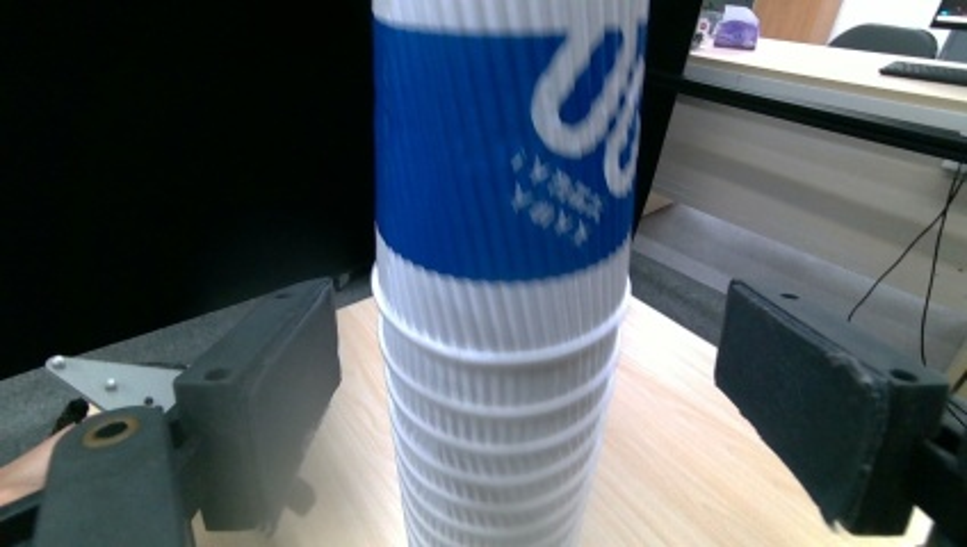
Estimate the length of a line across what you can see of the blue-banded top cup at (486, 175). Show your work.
True span ~ 6.1 cm
Edge pixels: (377, 175), (635, 175)
Apparent span = 635 - 377 = 258 px
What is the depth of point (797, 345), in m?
0.08
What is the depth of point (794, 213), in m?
1.48
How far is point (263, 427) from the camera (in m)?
0.07
